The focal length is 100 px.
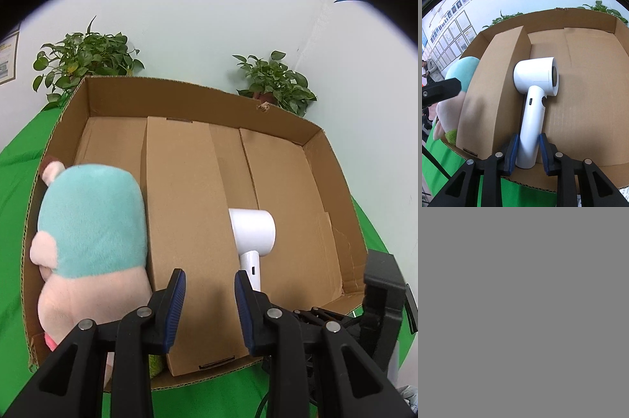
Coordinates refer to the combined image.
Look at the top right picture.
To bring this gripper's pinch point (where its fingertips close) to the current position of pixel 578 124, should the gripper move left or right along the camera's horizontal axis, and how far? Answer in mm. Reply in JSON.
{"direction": "right", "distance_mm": 67}

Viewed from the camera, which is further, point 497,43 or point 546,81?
point 497,43

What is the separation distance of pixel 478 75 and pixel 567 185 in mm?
172

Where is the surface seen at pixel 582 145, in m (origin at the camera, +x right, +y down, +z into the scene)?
(0.078, 0.056, 0.109)

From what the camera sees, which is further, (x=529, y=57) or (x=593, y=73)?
(x=529, y=57)

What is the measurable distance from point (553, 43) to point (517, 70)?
0.14 m

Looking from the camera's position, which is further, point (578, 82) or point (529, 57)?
point (529, 57)

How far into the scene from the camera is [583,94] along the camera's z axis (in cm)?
13.4

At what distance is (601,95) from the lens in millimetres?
122

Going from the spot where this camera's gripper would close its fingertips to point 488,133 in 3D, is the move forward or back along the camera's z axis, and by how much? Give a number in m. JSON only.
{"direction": "back", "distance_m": 0.026}

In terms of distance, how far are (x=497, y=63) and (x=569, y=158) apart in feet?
0.50

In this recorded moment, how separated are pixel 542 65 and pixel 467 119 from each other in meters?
0.12

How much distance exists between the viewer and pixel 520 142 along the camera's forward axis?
0.358 ft

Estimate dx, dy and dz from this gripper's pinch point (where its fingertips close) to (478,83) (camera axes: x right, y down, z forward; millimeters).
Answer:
(-77, -76, 7)

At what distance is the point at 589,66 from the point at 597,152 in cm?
15.0

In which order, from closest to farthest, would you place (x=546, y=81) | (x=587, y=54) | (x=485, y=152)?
(x=485, y=152) → (x=546, y=81) → (x=587, y=54)

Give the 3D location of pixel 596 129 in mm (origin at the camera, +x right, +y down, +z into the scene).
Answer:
(101, 36, 109)

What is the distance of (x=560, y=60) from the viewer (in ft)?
0.57

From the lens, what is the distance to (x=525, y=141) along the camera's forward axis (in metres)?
0.11

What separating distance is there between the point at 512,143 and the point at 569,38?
0.860ft

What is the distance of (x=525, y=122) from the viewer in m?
0.12

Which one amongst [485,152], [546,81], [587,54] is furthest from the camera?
[587,54]

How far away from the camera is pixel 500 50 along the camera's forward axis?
15.0 centimetres

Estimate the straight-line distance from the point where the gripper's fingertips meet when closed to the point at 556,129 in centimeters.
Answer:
3.7

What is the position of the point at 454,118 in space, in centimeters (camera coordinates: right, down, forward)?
(-11.5, 2.2, 12.6)

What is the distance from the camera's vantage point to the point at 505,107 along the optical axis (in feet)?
0.39

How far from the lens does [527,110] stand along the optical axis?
116mm
